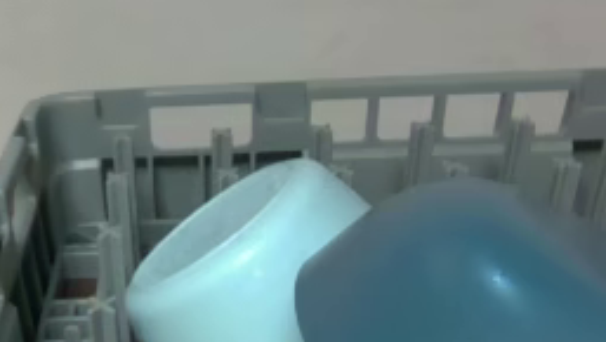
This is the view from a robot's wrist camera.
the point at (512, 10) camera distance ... 628 millimeters
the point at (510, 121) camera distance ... 492 millimeters
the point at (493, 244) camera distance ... 186 millimeters
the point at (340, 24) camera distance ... 612 millimeters
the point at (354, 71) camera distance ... 628 millimeters
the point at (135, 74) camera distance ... 601 millimeters
